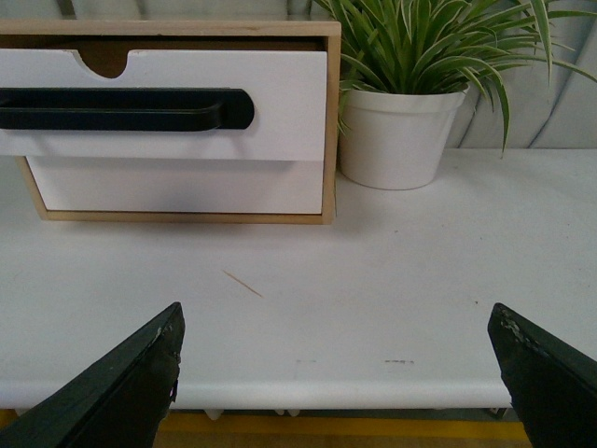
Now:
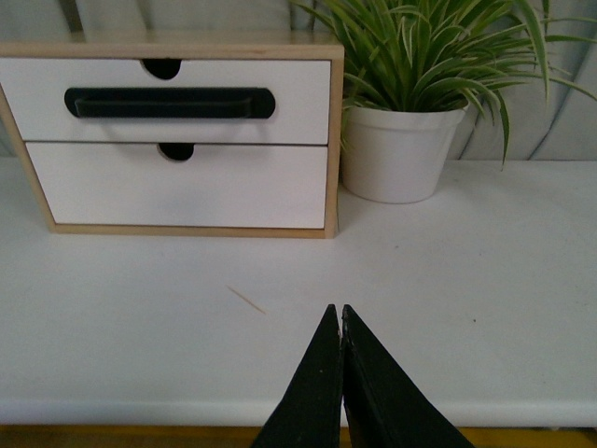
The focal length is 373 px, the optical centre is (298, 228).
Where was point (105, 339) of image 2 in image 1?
[97, 323]
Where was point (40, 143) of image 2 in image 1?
hidden
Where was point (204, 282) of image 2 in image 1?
[200, 267]
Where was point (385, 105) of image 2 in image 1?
[384, 88]
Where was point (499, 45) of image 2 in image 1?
[500, 25]
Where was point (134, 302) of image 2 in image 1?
[128, 287]
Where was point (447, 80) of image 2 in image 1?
[447, 60]
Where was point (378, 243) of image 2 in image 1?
[377, 228]
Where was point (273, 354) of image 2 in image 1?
[270, 336]
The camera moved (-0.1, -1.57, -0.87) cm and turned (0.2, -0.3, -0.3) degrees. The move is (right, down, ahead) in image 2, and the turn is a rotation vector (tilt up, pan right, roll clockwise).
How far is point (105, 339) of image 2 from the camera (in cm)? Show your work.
Same point in image 1: (97, 323)
Lens distortion: small
Without the rotation = (97, 323) rotated by (-0.2, 0.3, 0.3) degrees = (99, 323)
Disparity in y = 323 - 339 = -16 px
Pixels from centre = 323 - 228 = 95 px
Depth = (focal length · move down - pixels from centre · move ahead) / disparity = (373 · (-1.57) - 95 · (-0.87)) / (-16) = (-585.61 - (-82.65)) / (-16) = -502.96 / (-16) = 31.4 cm
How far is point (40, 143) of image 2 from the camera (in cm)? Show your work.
Same point in image 1: hidden, so can't triangulate
Depth by eye ≈ 39.2 cm
